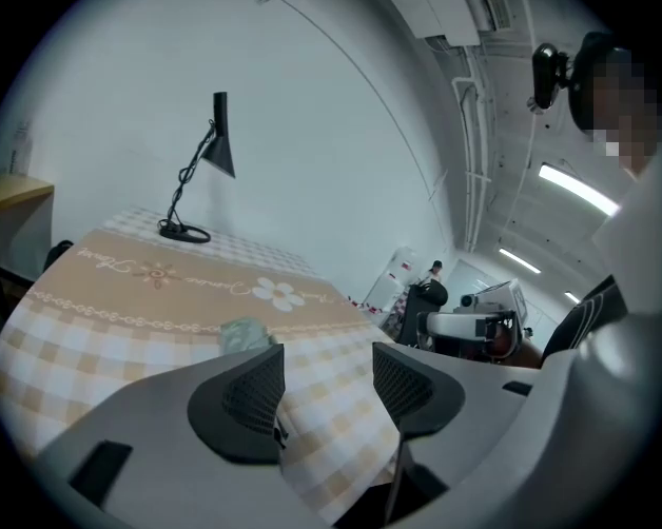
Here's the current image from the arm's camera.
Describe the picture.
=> A gripper with two dark textured jaws reaches over a table with a checked, floral tablecloth holding a black desk lamp and a crumpled pale green item, with people and equipment in the white room to the right.
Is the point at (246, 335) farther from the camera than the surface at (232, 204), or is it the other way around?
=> The surface at (232, 204)
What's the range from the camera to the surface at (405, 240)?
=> 203.0cm
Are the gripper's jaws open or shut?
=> The gripper's jaws are open.
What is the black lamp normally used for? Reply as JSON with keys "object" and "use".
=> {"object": "black lamp", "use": "lighting up a desk or table"}
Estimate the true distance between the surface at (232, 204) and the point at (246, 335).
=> 80.3cm
